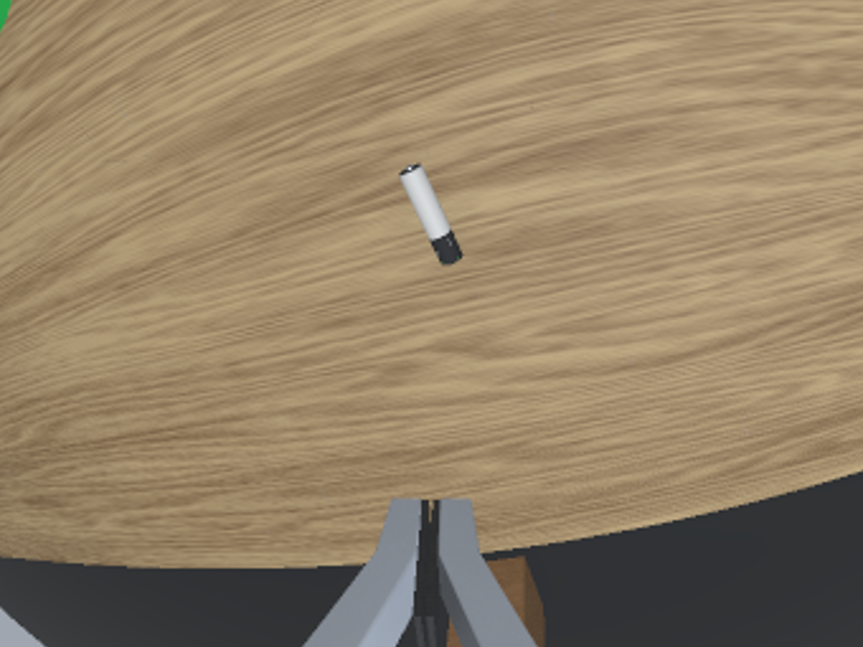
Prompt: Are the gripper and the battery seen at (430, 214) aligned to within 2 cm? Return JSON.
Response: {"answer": false}

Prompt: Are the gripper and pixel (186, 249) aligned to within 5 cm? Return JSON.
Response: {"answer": false}

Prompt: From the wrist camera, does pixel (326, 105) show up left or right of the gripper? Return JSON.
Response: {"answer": "left"}

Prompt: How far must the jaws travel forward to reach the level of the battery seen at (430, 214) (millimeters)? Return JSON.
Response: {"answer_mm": 126}

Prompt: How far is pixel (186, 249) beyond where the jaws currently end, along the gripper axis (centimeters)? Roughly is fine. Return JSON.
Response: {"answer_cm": 14}

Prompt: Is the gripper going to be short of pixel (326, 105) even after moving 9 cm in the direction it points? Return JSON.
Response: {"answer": true}

